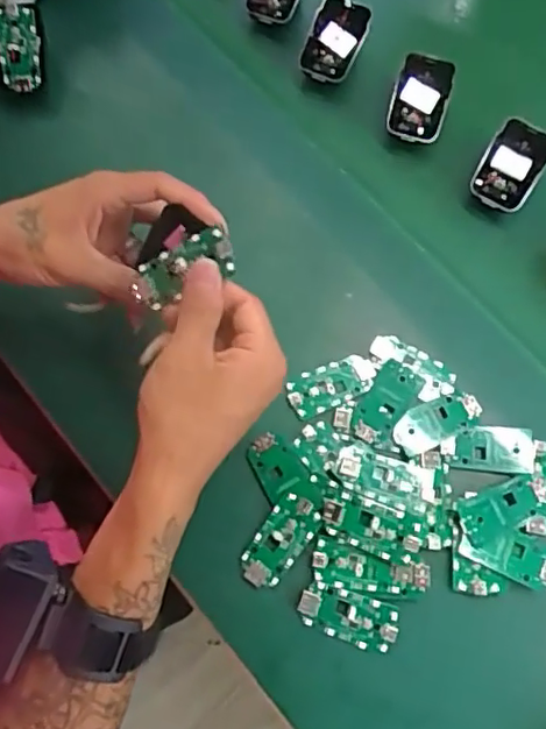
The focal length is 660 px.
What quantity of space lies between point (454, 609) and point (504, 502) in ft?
0.255

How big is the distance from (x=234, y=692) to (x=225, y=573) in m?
0.731

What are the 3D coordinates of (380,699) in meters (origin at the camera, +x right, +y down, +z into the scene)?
(0.069, 0.215, 0.438)

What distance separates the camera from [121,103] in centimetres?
56.2

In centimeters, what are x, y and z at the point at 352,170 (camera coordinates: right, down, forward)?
(6.5, -16.0, 54.5)

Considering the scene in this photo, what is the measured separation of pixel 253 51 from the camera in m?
0.578

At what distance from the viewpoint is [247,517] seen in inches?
18.06

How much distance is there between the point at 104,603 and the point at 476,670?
0.823 feet

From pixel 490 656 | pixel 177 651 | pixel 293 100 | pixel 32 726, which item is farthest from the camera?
pixel 177 651

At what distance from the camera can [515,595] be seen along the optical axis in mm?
448

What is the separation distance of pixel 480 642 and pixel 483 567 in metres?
0.048

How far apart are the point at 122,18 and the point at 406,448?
0.447 m

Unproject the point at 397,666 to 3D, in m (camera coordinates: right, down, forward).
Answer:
(0.081, 0.196, 0.442)

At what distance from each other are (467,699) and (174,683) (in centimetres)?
75.6

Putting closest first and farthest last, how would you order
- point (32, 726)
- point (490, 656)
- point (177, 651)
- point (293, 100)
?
point (32, 726), point (490, 656), point (293, 100), point (177, 651)

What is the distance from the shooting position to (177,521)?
13.95 inches

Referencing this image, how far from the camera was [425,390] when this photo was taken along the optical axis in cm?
48.1

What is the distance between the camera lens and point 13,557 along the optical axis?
13.61 inches

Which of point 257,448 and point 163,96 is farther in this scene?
point 163,96

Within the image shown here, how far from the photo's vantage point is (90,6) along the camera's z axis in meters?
0.580

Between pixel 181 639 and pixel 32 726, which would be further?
pixel 181 639

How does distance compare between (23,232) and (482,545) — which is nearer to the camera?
(23,232)

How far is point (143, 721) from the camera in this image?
1067mm
